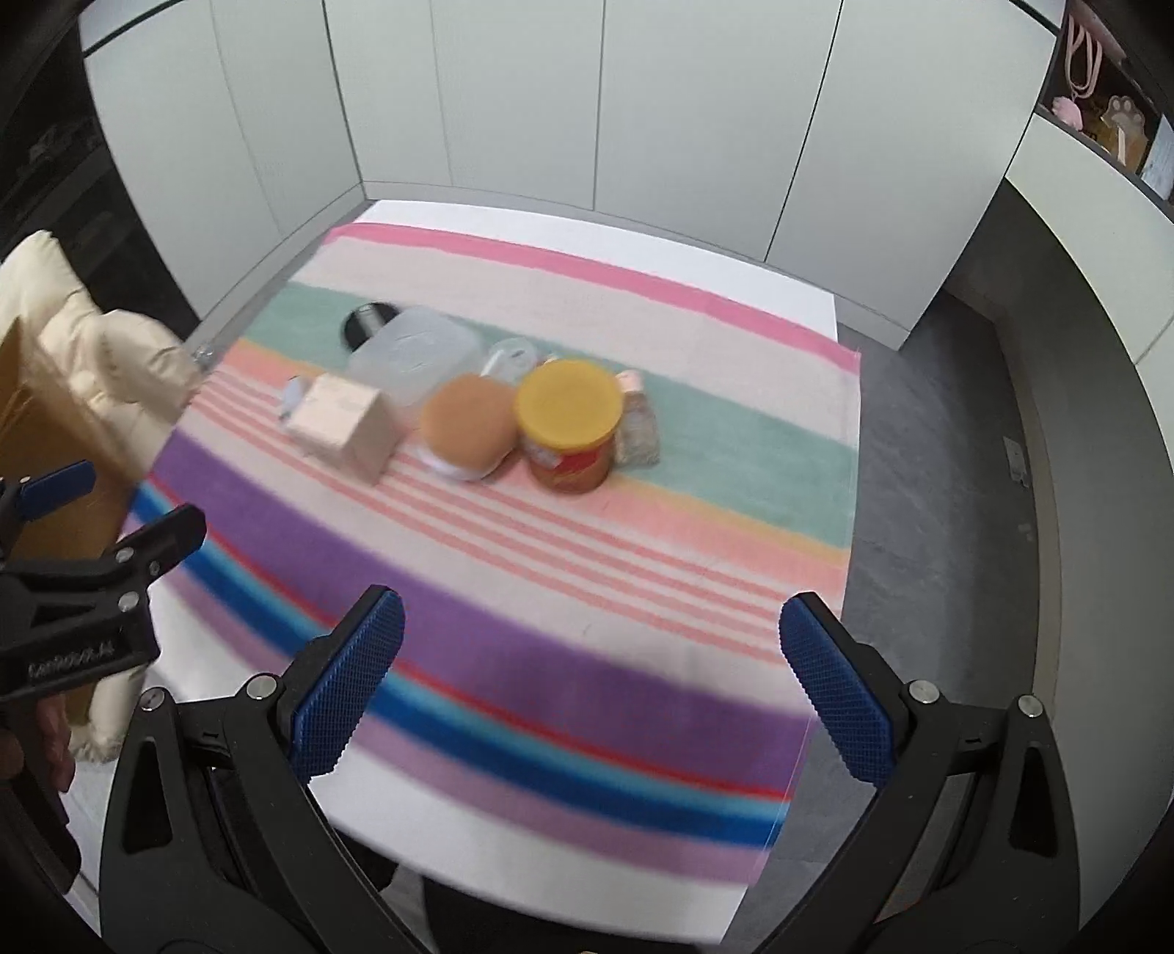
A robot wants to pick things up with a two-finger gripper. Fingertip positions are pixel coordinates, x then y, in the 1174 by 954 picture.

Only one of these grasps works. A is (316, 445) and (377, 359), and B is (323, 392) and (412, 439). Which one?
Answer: B

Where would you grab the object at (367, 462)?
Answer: [[311, 484], [415, 403]]

